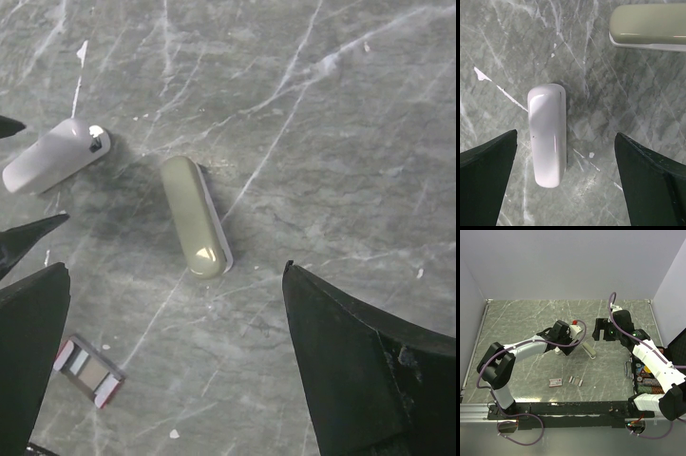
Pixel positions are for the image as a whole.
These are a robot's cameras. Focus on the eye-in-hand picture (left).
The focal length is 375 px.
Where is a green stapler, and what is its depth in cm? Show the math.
Location: (197, 214)
Edge pixels: (172, 156), (215, 275)
Apparent size = sqrt((215 - 172)^2 + (275 - 156)^2) = 127 px
Real size ≈ 10.4 cm
Distance from the camera = focal length * real size / apparent size = 375 * 10.4 / 127 = 30.7 cm
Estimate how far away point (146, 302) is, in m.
0.361
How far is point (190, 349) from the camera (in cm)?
35.0
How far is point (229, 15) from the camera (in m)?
0.329
